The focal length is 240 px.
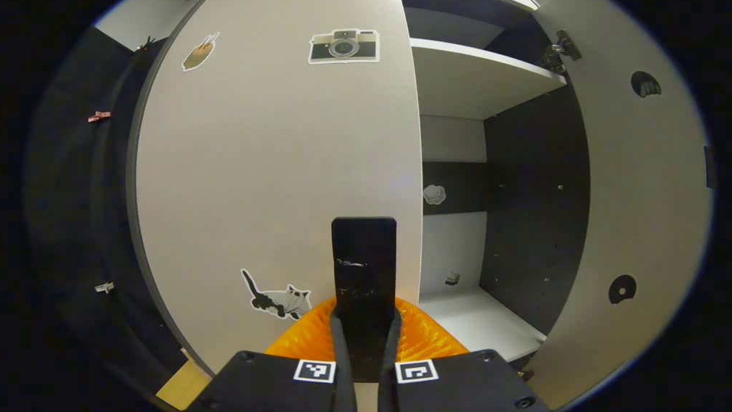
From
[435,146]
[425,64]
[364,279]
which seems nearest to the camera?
[364,279]

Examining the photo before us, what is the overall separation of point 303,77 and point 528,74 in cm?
27.4

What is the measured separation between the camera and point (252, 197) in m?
0.150

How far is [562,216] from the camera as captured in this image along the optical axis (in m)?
0.239

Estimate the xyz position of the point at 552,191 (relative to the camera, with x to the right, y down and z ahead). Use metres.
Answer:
(0.276, -0.020, 0.261)

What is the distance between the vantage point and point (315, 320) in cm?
10.9

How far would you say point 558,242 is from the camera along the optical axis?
0.809 feet

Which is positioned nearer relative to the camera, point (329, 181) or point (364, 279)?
point (364, 279)

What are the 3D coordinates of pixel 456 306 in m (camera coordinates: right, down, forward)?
(0.191, 0.244, 0.422)

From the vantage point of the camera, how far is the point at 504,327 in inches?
11.83

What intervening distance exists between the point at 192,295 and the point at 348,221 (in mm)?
186

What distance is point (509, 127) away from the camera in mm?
352

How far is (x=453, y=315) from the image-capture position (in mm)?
390

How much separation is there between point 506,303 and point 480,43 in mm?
613

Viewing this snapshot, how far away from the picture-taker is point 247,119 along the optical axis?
14.2 centimetres

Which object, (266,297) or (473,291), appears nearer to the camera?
(266,297)

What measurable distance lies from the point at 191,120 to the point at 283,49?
0.328ft

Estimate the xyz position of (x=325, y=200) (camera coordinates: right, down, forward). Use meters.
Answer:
(-0.027, -0.004, 0.154)

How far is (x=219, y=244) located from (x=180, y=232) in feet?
0.141

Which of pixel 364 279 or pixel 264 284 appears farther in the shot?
pixel 264 284

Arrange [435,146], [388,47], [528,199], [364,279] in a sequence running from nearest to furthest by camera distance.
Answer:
[364,279]
[388,47]
[528,199]
[435,146]

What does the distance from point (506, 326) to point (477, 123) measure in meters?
0.477

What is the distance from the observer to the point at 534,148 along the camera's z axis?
0.954 feet
